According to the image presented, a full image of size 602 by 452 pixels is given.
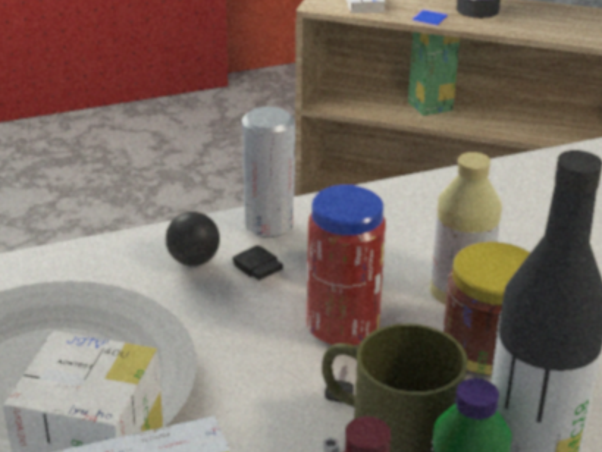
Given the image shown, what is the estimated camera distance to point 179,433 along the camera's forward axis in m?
0.658

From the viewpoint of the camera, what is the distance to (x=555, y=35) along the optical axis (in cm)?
219.9

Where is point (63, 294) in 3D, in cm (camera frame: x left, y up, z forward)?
(23.1, -6.6, 109.8)

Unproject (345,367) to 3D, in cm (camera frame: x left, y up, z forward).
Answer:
(-4.1, -12.9, 103.0)

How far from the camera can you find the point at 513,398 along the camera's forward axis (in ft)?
2.740

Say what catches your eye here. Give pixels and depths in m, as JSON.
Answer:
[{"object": "bottle", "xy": [463, 217], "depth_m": 1.054}, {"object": "plug", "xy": [257, 263], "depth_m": 1.151}, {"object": "mug", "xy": [408, 370], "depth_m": 0.969}]

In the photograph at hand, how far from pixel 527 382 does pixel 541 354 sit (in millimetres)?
29

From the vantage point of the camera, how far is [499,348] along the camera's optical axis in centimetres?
83.5

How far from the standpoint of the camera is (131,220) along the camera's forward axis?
9.456ft

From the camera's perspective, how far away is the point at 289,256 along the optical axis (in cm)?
118.3

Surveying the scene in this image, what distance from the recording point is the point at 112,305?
108.6 centimetres

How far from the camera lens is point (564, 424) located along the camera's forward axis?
836 mm

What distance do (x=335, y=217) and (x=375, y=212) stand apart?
0.120 feet
